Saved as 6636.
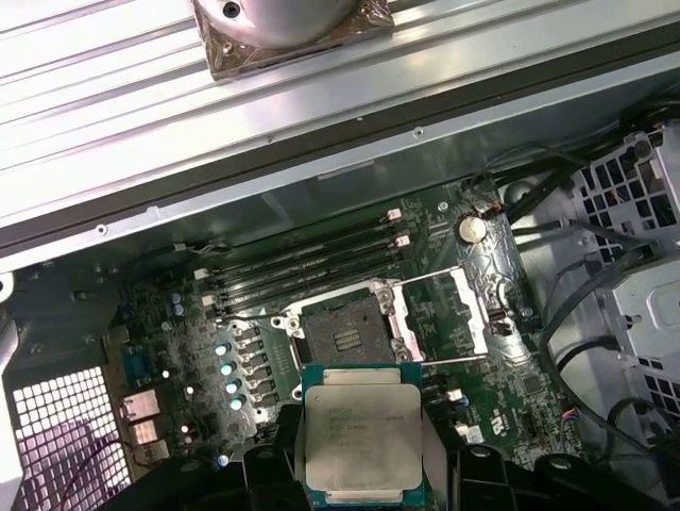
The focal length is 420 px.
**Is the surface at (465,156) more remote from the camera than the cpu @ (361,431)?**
Yes

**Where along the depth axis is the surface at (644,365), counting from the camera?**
31.0 centimetres

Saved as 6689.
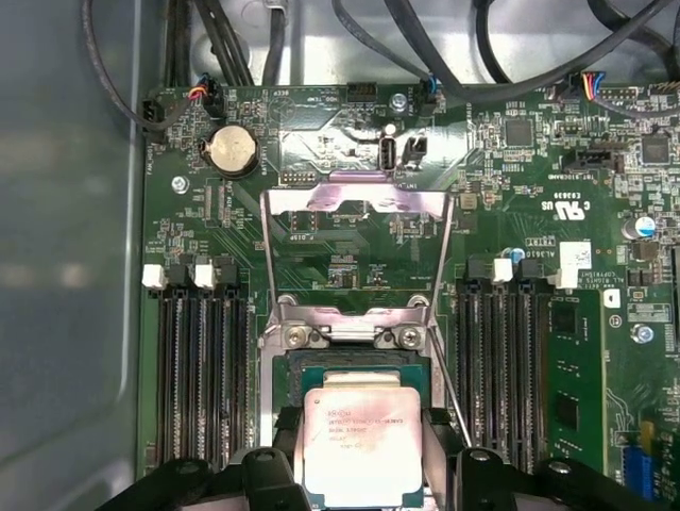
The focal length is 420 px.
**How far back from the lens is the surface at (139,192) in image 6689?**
18.1 centimetres

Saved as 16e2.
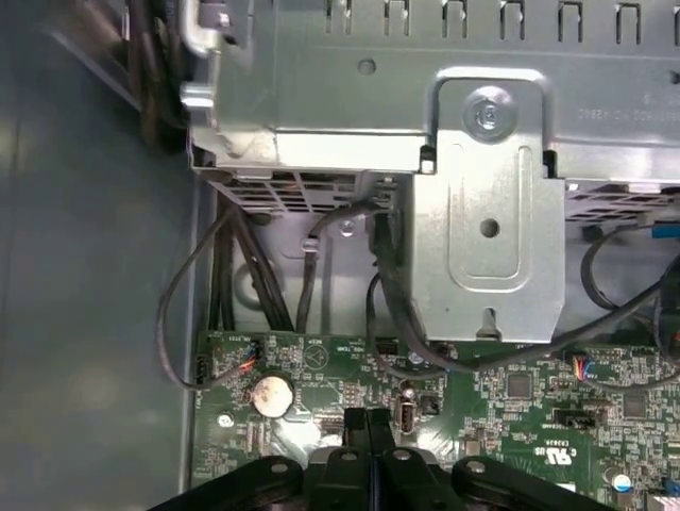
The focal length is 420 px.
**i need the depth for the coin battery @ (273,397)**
20.5 centimetres

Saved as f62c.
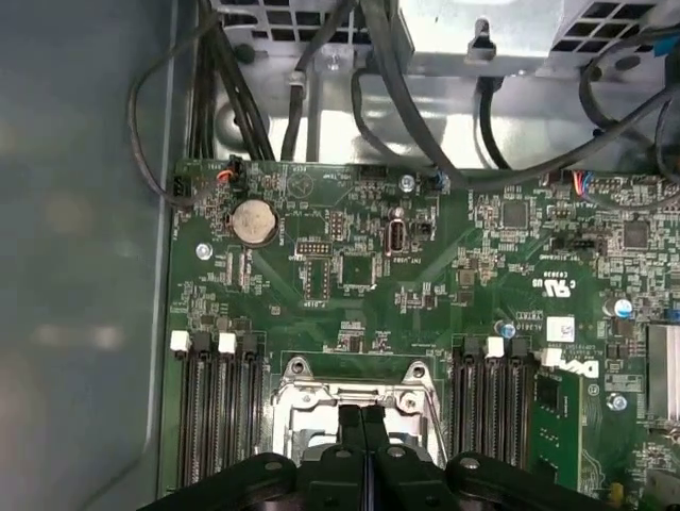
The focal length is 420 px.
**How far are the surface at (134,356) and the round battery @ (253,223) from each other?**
7.5 centimetres

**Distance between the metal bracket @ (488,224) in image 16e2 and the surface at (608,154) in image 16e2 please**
4.6 centimetres

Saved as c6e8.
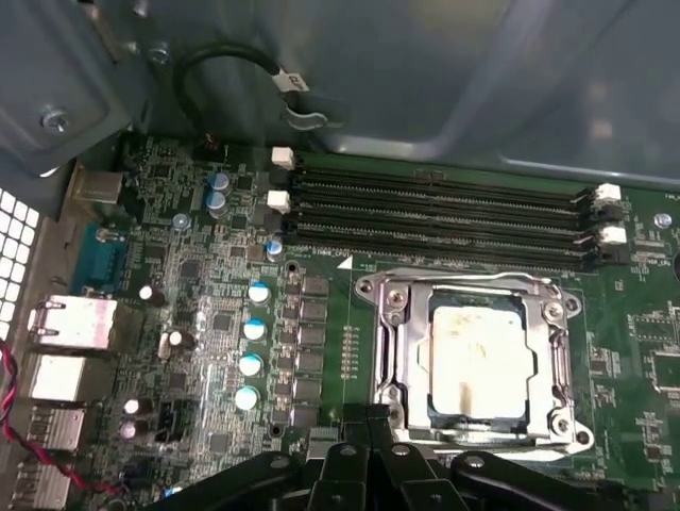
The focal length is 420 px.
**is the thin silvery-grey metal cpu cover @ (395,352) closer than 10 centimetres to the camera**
No

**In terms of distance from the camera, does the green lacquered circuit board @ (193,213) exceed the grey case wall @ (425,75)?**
Yes

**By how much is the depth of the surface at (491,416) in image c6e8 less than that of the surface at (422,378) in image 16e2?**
4.4 centimetres

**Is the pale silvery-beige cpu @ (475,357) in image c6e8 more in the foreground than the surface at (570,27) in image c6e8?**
No

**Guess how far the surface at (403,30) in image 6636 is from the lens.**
35.7 centimetres

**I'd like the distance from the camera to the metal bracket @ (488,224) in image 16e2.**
13.4 centimetres

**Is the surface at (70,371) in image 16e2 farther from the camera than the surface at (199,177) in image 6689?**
No

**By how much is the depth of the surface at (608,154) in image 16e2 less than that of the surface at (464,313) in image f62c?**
6.0 centimetres

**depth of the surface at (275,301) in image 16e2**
22.4 centimetres

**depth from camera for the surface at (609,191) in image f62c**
20.0 centimetres

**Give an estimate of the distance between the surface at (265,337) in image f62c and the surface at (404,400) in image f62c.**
6.9 centimetres

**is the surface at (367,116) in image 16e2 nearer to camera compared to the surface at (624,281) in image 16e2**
Yes

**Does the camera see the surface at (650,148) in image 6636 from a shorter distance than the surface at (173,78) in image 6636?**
Yes

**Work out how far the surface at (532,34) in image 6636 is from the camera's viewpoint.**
34.9 centimetres

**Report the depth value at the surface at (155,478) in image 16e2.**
17.6 centimetres

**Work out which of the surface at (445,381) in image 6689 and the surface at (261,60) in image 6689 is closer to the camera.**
The surface at (445,381) in image 6689

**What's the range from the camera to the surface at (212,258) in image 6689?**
18.0 centimetres

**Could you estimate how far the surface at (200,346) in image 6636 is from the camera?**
31.8 centimetres

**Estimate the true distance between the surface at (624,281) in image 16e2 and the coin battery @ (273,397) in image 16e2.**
19.7 centimetres

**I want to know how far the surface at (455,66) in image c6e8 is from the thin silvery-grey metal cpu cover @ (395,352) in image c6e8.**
10.9 centimetres

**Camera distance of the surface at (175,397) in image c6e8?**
16.3 centimetres

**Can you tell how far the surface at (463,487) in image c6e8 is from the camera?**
10.7 centimetres

